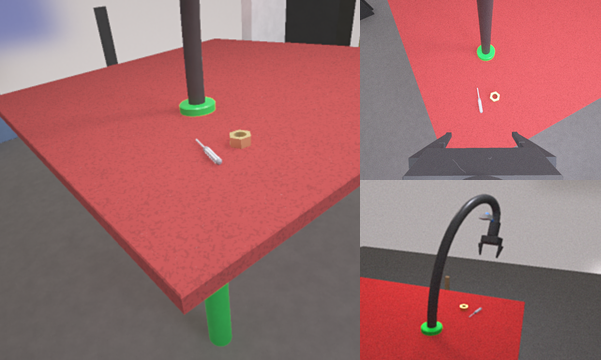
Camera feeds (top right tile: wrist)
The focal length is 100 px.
**checking depth order, the screwdriver at (479, 103) or the point at (450, 0) nearer the camera? Answer in a sentence.**
That's the screwdriver at (479, 103).

**How far is the point at (533, 96) from where the picture was taken? Roughly is fine. Answer in a sentence.**
The point at (533, 96) sits about 45 cm away.

**Is distance camera to the nut at (496, 95) smaller than 30 cm?**
No.

**Along the viewing direction, how far away is the point at (518, 105)? Roughly is fine. Answer in a sentence.**
That's 45 cm.

**The point at (427, 34) or the point at (598, 132): which one is nearer the camera? Answer in a sentence.**
The point at (427, 34) is nearer.

**How far off is the point at (410, 98) from whoever took this picture? Roughly is fine. Tell me briefly.**
Roughly 149 cm.

**Tell me the distance between the camera and the point at (401, 175). Roughly is fine. Tell me briefly.**
124 cm.

